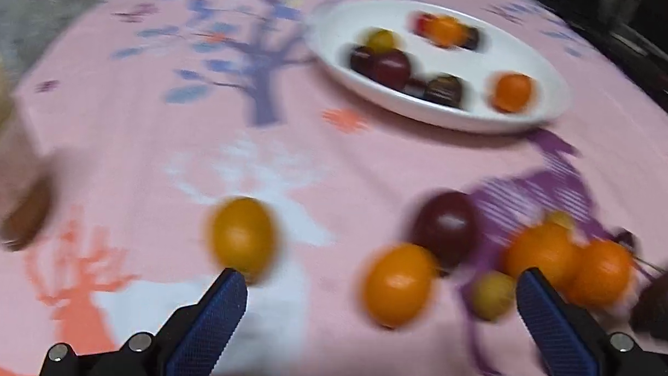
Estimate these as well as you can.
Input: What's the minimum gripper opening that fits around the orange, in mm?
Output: 31 mm.
